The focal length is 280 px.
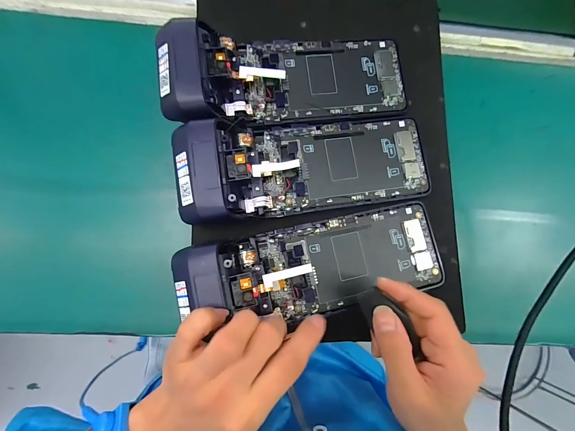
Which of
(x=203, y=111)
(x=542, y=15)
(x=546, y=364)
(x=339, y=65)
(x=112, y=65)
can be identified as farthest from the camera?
(x=546, y=364)

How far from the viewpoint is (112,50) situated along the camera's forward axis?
449 mm

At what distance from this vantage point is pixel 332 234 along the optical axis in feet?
0.811

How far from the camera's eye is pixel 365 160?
0.260m

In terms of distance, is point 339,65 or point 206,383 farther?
point 339,65

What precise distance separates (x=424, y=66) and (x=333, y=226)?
0.192 metres

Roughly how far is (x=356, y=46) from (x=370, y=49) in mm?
14

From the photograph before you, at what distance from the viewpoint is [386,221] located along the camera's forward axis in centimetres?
25.4

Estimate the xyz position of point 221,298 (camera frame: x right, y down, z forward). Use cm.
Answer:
(-4.7, 5.9, 19.5)

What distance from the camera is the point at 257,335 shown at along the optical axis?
0.168 metres

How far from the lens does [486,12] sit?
1.826 ft

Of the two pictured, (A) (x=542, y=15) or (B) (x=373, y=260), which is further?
(A) (x=542, y=15)

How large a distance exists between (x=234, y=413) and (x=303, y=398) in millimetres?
181

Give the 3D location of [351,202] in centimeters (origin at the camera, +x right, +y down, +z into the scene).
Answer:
(5.9, -1.2, 25.3)

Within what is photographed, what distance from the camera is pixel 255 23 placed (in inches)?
11.68

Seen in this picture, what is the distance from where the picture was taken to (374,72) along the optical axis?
0.269 metres

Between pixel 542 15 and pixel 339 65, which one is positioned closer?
pixel 339 65

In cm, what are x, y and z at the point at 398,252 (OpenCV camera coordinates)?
(10.1, 3.4, 25.1)

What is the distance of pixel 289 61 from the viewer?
0.262 m

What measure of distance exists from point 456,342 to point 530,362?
4.013ft

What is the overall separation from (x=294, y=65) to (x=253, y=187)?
0.423 ft

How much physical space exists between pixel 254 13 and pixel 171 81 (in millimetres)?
146

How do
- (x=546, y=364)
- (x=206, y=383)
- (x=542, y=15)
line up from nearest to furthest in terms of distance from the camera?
(x=206, y=383)
(x=542, y=15)
(x=546, y=364)
